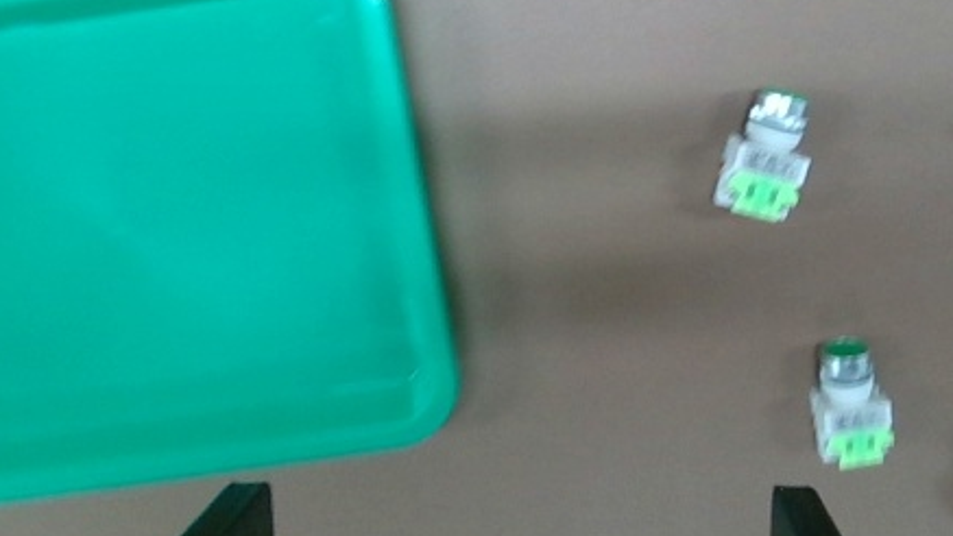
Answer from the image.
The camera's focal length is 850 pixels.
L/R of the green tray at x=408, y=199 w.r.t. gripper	Left
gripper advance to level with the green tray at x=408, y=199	25.0 cm
